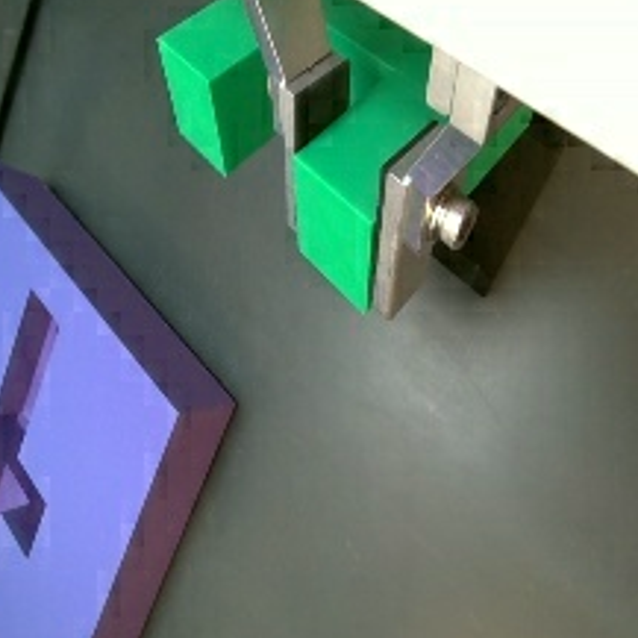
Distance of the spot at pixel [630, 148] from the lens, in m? 0.067
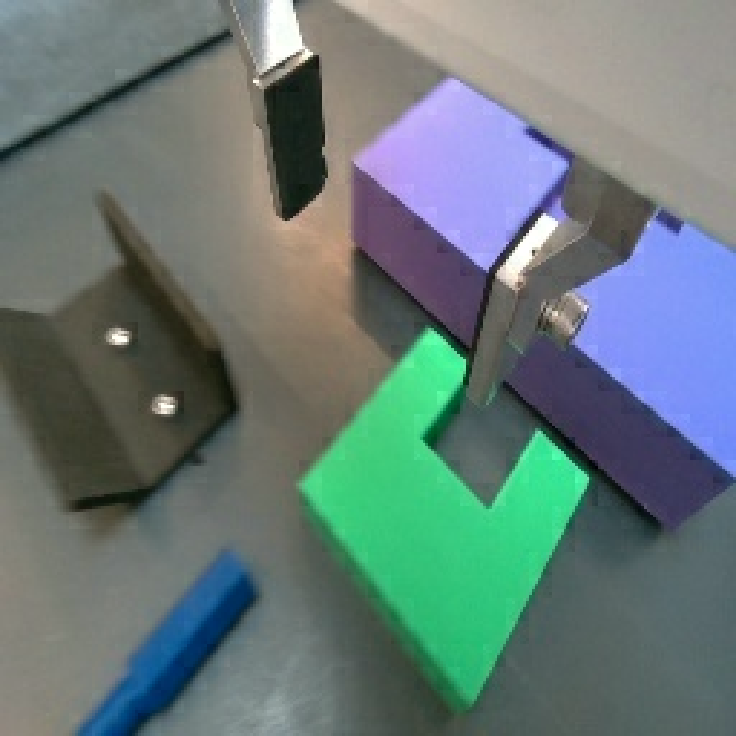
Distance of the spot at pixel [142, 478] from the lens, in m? 0.232
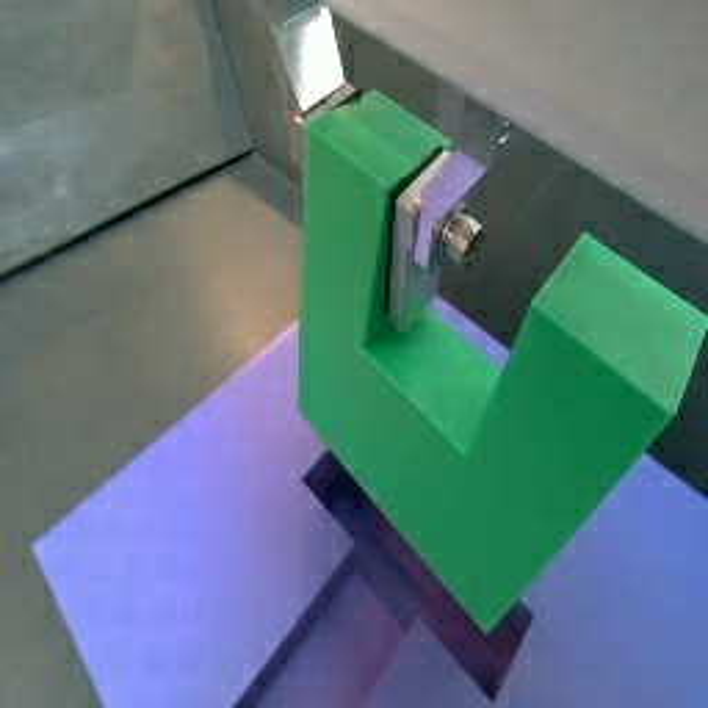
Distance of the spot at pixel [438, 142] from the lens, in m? 0.119
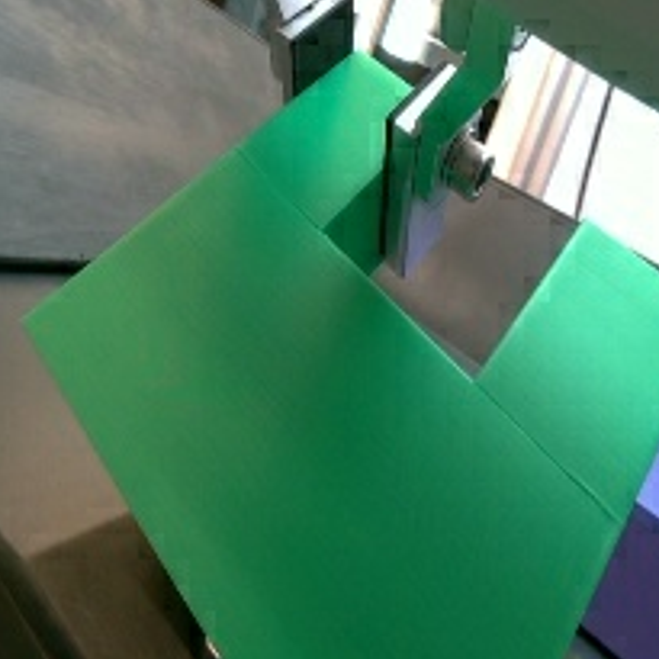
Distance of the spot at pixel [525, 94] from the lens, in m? 0.595
